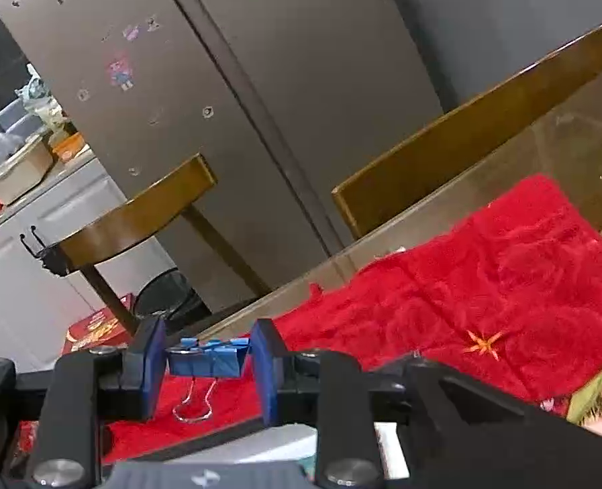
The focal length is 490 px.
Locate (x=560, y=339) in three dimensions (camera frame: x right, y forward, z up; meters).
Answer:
(0.182, 0.311, -0.067)

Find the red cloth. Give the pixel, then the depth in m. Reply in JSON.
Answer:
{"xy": [482, 292], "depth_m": 0.380}

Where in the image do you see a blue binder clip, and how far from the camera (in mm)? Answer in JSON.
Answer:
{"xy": [210, 361], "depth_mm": 124}

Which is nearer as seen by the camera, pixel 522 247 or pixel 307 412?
pixel 307 412

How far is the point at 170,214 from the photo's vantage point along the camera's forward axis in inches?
41.39

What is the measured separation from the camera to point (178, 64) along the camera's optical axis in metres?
1.204

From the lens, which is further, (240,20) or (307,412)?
(240,20)

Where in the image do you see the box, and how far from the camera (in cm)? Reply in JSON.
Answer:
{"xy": [267, 450], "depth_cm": 34.4}

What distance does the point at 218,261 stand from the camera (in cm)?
146.9

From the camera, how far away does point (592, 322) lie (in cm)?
30.2

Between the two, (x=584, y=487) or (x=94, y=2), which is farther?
(x=94, y=2)

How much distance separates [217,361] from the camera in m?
0.125

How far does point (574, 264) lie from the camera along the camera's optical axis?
1.140 feet

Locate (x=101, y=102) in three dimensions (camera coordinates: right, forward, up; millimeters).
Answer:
(-511, 1189, 368)

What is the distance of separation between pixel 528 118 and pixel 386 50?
78.0cm

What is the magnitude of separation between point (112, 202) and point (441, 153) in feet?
4.424

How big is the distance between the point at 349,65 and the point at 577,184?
998mm

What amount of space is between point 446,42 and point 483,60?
15.4 centimetres

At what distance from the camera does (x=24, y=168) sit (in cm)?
162.7

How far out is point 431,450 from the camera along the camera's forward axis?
0.070m
